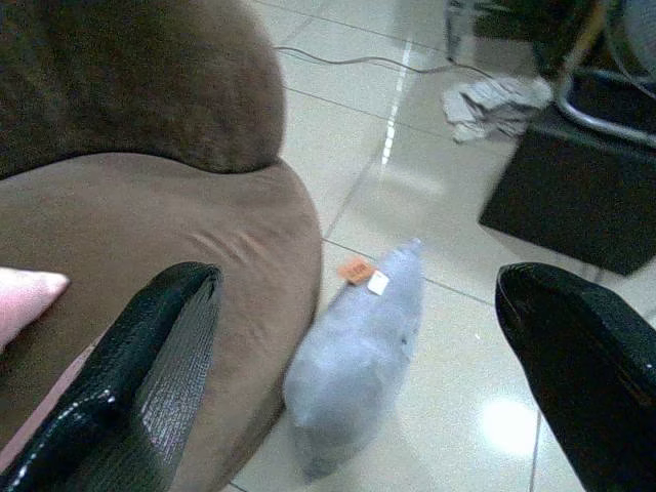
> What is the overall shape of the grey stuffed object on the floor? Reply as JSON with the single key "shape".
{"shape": "long and rounded, narrowing towards both ends"}
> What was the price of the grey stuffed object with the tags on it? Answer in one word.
Unknown
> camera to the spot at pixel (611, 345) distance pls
6.5 centimeters
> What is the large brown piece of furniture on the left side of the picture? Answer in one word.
Sofa
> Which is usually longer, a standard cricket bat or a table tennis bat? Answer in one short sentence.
A standard cricket bat is usually longer.
